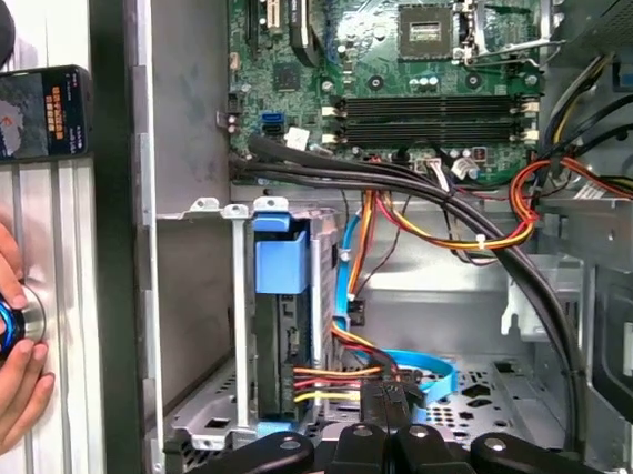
What horizontal direction, left or right, takes the small square chip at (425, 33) to the round controller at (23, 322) in this picture? -> left
Horizontally in the image, is the small square chip on the left or the right of the phone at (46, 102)? -> right
Which horizontal direction does the phone take toward the motherboard at (383, 58) in this image, right or left? -> right
Image-space vertical direction needed to move the round controller onto the small square chip: up or down? -> up
With the motherboard at (383, 58) as the reference, is the round controller down or up on screen? -> down
Down or up in the picture: which way must the phone go to end up at the round controller? -> down
Is the width of the small square chip over 0.02 m? True or false? -> true
